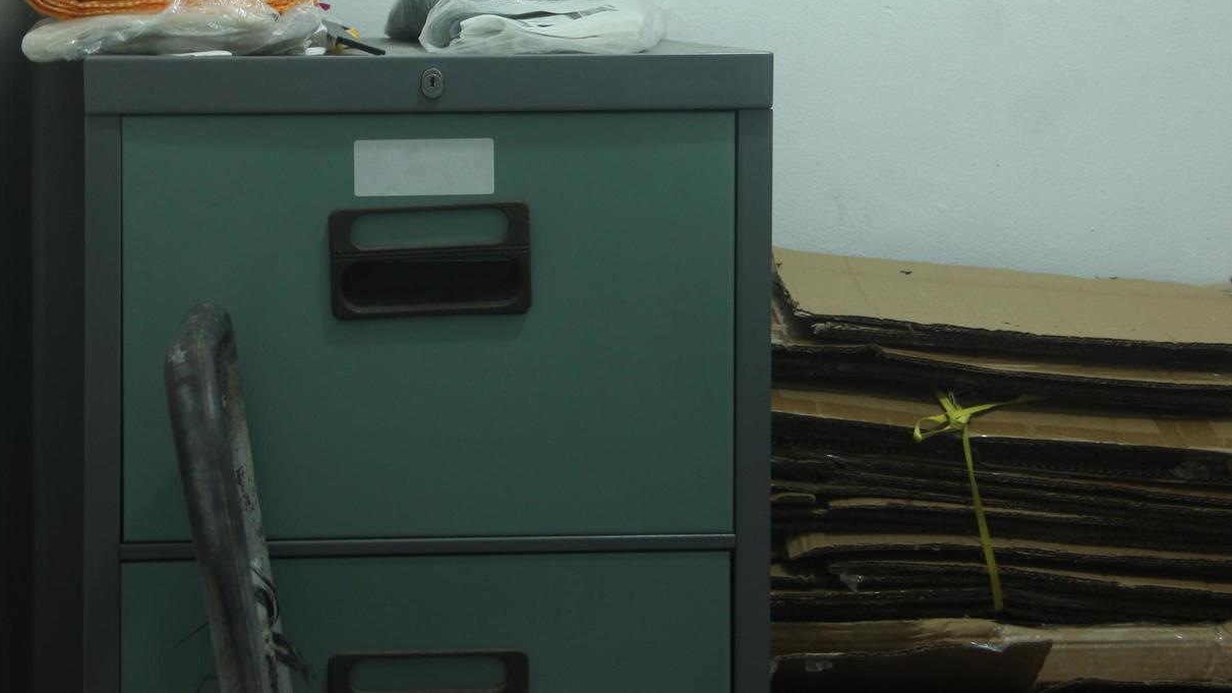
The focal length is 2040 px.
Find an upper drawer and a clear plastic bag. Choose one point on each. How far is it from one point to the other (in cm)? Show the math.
Upper drawer: at (446, 380), depth: about 137.7 cm
Clear plastic bag: at (184, 25), depth: about 140.4 cm
Offset across the image: about 30.1 cm
Depth offset = 140.4 - 137.7 = 2.7 cm
Total distance = sqrt(offset across the image^2 + depth offset^2) = sqrt(30.1^2 + 2.7^2) = 30.2 cm
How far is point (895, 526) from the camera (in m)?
1.706
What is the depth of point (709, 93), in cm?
136.6
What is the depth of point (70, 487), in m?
1.416
